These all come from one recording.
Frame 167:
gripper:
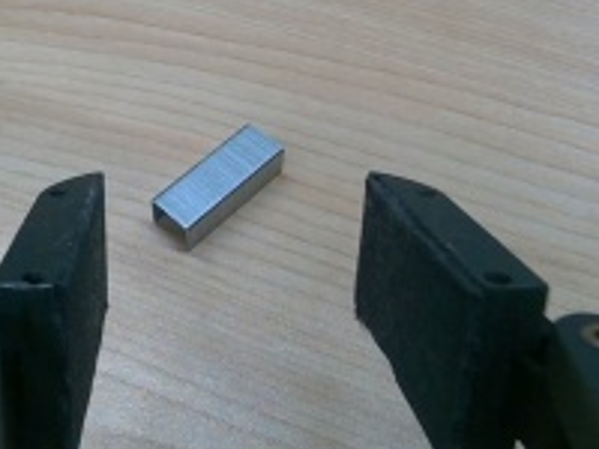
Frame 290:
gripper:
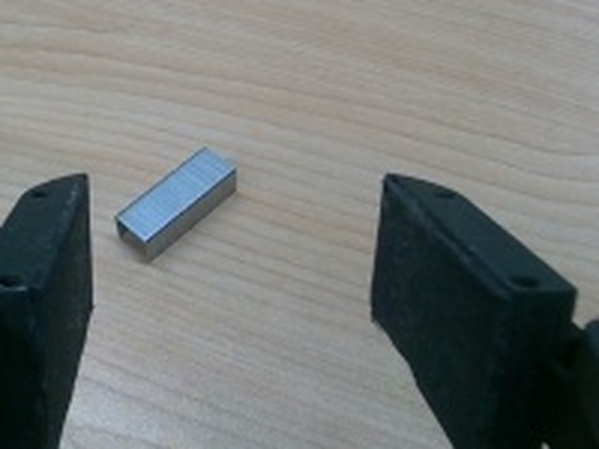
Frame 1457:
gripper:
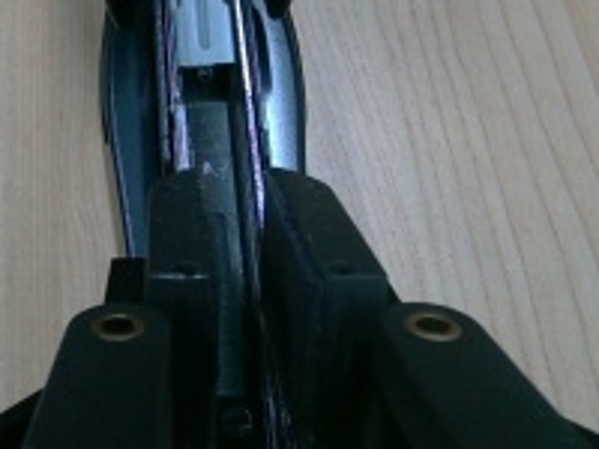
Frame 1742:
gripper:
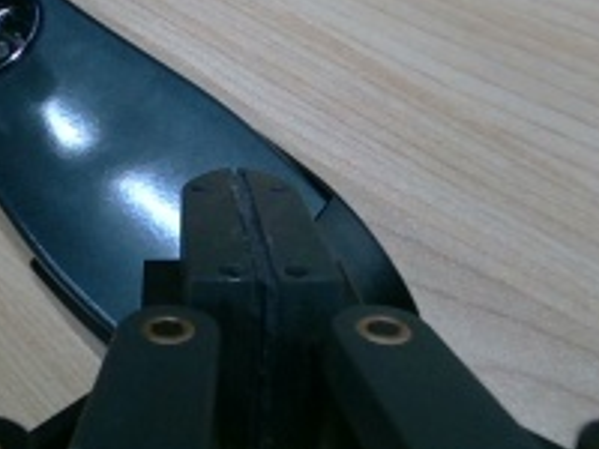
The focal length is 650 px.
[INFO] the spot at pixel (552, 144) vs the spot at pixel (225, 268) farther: spot at pixel (552, 144)
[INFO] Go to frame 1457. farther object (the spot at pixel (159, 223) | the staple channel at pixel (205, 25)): staple channel at pixel (205, 25)
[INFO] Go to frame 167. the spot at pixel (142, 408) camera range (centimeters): 13.7
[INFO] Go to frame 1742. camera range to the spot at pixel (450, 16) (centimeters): 15.6
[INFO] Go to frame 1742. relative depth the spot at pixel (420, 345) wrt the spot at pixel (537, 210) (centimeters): -6.6
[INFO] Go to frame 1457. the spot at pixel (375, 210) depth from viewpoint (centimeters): 17.5
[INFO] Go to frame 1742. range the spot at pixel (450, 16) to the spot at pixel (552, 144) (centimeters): 3.8
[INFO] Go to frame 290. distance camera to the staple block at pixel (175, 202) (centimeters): 17.4
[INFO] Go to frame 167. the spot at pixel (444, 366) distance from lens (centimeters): 8.1
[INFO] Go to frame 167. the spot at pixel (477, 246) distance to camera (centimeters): 8.3
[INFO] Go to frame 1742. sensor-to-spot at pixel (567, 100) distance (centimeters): 14.7
